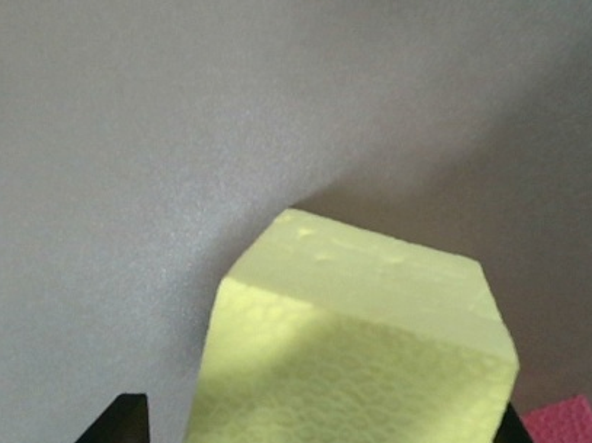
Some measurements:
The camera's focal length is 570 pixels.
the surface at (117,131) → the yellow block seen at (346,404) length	110 mm
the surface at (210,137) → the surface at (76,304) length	72 mm
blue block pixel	not in view
